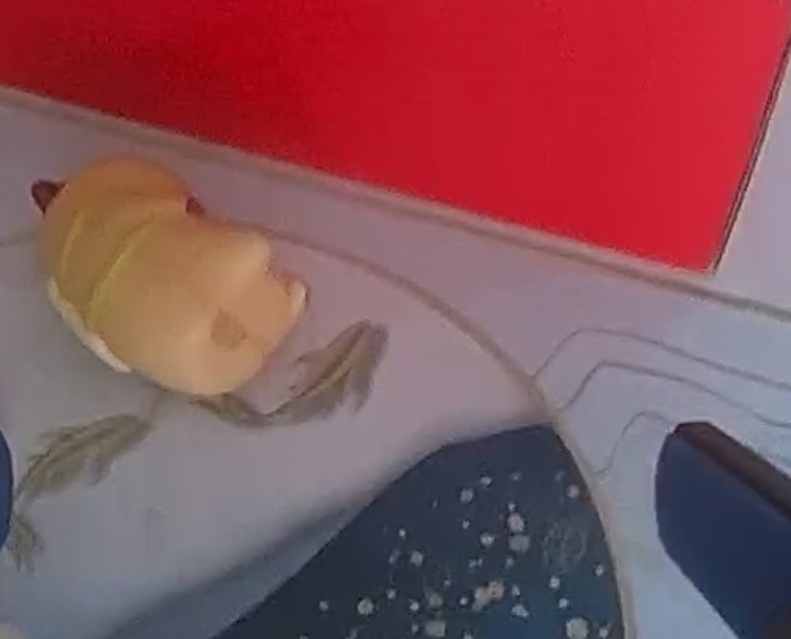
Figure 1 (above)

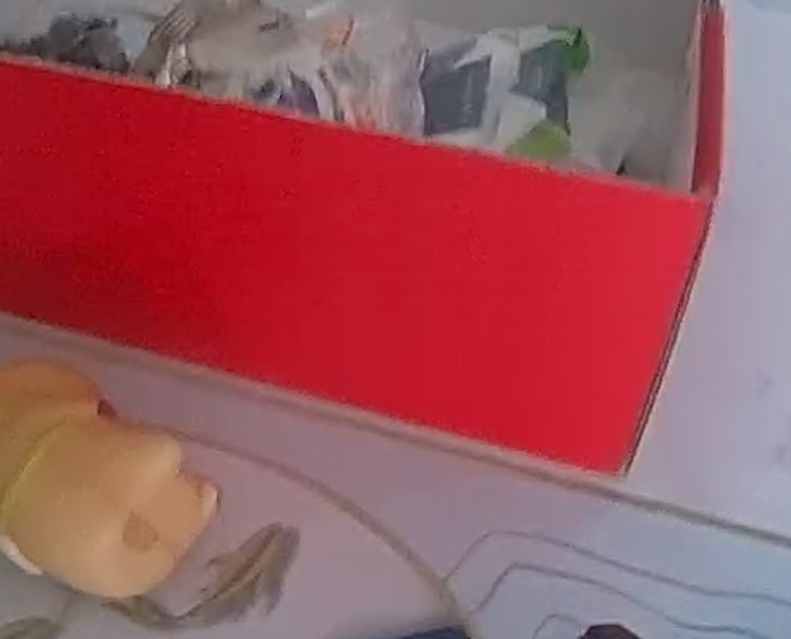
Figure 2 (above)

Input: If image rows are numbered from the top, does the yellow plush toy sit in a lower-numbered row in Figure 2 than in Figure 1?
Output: no
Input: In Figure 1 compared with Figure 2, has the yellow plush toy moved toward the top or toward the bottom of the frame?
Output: toward the top
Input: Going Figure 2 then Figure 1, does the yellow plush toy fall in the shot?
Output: no
